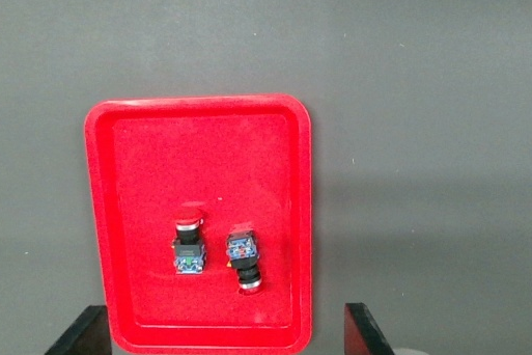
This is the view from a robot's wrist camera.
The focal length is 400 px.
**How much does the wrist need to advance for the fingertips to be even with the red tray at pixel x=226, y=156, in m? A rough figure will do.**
0.34 m

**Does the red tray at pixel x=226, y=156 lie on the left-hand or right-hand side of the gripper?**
left

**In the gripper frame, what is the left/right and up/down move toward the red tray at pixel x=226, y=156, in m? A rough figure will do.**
left 0.02 m; up 0.06 m

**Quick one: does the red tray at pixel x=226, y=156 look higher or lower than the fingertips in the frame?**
higher

